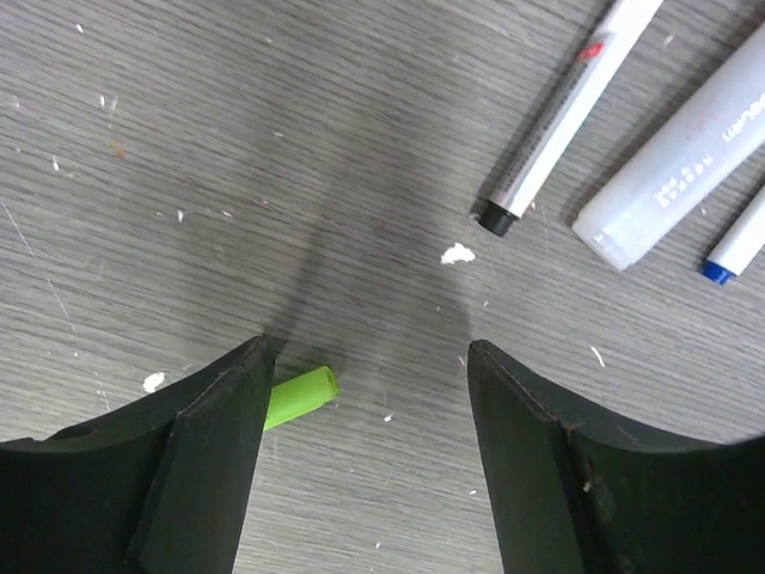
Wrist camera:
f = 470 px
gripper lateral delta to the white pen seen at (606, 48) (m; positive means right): +0.061
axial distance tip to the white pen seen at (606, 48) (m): 0.042
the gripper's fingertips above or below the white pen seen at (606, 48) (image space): below
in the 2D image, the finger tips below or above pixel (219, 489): above
